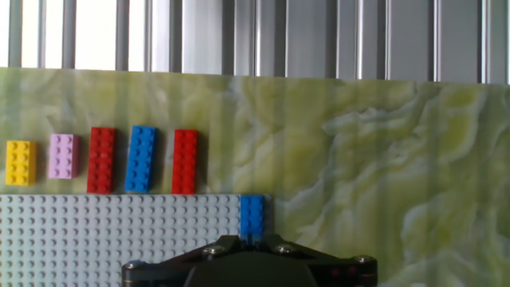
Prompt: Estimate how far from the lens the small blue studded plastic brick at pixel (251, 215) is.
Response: 264 mm.

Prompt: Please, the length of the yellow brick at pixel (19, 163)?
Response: 32 mm.

